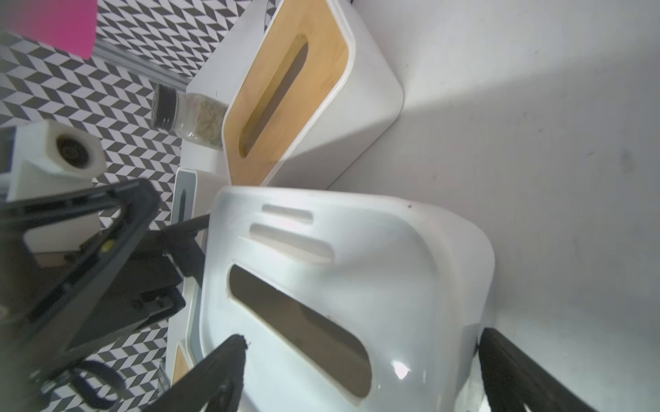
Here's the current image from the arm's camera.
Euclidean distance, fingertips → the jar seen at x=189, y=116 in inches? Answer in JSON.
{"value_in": 11}

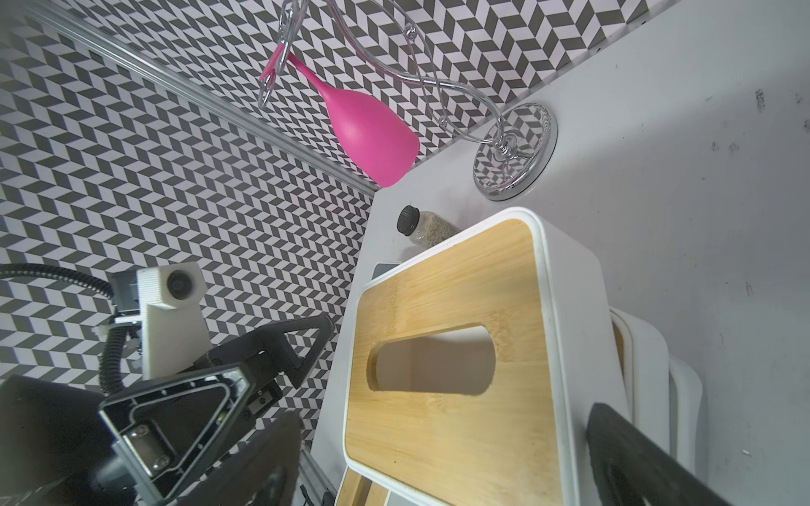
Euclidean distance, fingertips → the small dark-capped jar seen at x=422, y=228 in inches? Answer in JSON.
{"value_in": 14}

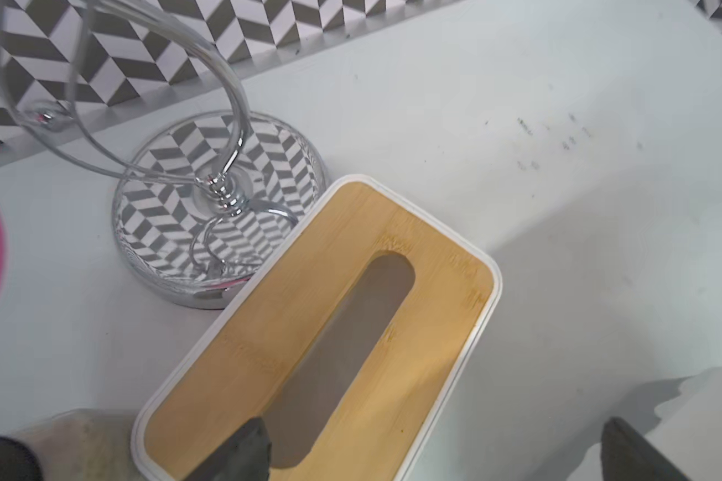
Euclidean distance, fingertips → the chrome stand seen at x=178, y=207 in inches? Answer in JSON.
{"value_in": 10}

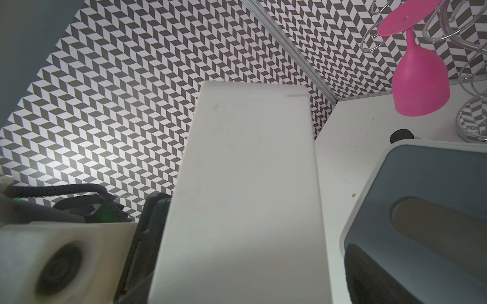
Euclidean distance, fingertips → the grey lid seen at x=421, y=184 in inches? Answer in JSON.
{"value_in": 6}

